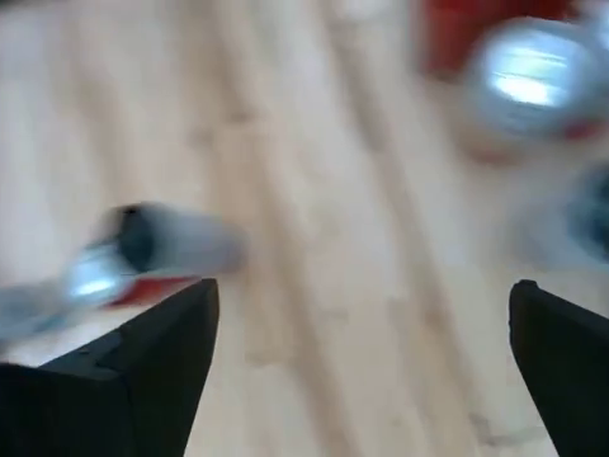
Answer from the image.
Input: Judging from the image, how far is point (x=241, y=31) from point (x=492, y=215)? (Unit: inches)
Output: 13.5 in.
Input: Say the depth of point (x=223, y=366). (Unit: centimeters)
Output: 43.9 cm.
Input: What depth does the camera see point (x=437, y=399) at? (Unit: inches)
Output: 14.9 in.
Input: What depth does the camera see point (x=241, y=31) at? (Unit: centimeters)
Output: 47.5 cm.
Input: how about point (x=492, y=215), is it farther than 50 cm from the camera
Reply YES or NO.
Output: NO.
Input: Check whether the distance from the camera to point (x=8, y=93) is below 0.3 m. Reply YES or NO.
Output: NO.
